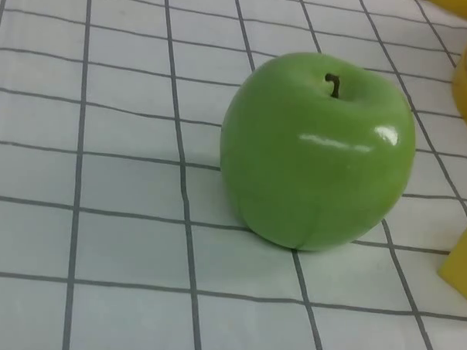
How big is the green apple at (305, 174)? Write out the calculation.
Actual size ~ 7.8 cm
Edges: (279, 245), (349, 62)
Size in pixels = sqrt((349 - 279)**2 + (245 - 62)**2) = 196 px
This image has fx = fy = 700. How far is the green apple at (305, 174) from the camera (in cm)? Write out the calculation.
Distance from the camera = focal length * actual size / size in pixels = 700 * 7.8 / 196 = 27.9 cm
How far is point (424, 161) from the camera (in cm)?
37.0
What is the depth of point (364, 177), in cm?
25.9
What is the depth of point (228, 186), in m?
0.291
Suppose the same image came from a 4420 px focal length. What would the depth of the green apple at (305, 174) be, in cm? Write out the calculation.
Distance from the camera = focal length * actual size / size in pixels = 4420 * 7.8 / 196 = 175.9 cm
